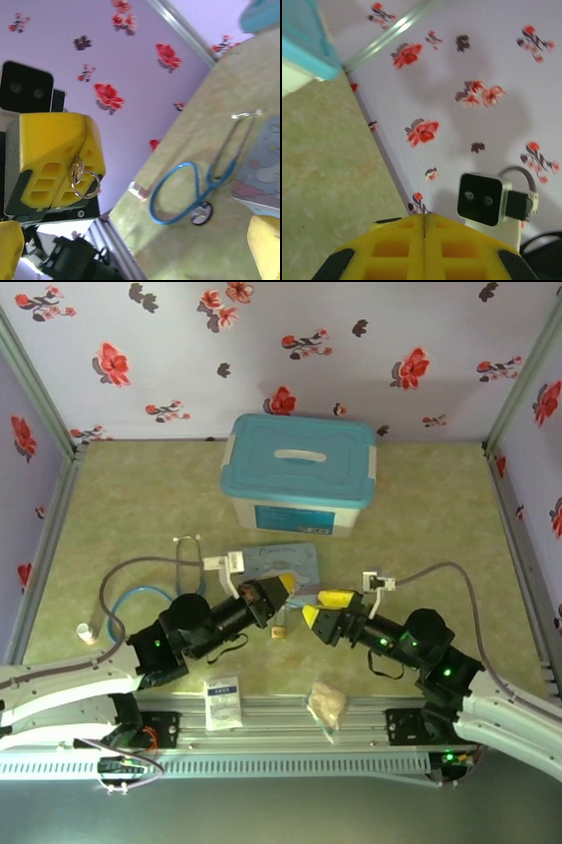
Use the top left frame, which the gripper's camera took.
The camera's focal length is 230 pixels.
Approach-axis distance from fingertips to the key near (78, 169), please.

3.5 centimetres

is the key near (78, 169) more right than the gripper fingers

no

